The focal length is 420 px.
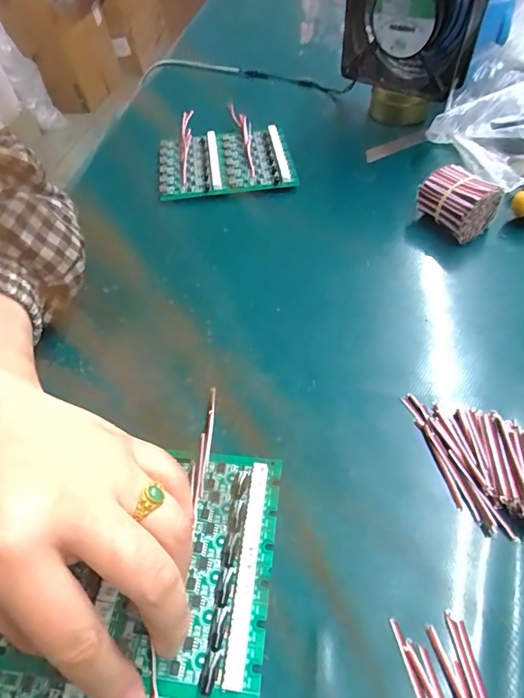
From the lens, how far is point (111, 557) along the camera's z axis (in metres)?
0.149

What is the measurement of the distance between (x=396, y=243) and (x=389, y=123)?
7.42 inches

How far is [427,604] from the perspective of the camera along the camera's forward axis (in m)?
0.192

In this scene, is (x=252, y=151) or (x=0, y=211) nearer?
(x=0, y=211)

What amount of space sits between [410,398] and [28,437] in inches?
7.88

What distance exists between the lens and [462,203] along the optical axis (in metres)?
0.311

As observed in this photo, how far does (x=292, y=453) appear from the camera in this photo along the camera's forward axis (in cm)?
23.8

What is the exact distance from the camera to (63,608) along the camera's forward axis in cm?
14.5

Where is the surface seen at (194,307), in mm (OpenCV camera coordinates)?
(-50, -30, 311)

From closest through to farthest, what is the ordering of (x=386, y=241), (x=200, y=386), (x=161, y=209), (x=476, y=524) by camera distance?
(x=476, y=524)
(x=200, y=386)
(x=386, y=241)
(x=161, y=209)

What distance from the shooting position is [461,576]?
19.7 centimetres

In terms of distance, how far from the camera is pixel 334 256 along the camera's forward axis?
342 millimetres

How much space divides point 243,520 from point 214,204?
28.4cm

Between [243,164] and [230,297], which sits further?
[243,164]

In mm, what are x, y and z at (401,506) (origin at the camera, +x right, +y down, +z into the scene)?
(72, 81, 218)

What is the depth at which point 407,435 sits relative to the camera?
9.41 inches

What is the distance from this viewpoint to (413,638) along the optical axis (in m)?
0.185

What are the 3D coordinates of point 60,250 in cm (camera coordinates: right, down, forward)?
(-12.3, -6.0, 25.8)

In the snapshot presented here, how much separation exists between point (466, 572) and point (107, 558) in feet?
0.527

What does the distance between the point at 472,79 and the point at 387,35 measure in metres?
0.085

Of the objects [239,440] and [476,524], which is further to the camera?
[239,440]

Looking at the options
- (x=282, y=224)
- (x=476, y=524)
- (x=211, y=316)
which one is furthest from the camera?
(x=282, y=224)

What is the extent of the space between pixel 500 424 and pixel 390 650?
124 millimetres
